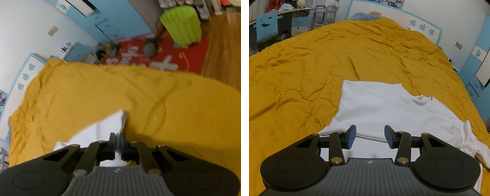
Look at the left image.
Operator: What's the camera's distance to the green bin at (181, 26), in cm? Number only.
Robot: 72.7
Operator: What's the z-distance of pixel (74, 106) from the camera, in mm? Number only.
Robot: 373
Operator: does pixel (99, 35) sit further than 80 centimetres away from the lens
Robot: yes
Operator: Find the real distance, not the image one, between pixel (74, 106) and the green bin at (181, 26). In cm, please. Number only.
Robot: 87.5
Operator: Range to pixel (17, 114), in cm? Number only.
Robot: 119.7
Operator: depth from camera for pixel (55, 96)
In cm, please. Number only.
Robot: 61.1
